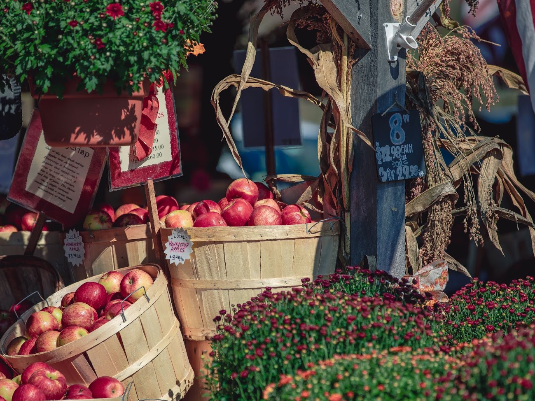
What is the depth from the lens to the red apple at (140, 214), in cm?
759.0
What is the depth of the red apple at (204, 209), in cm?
714.8
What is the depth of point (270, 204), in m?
7.082
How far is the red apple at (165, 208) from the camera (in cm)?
784.8
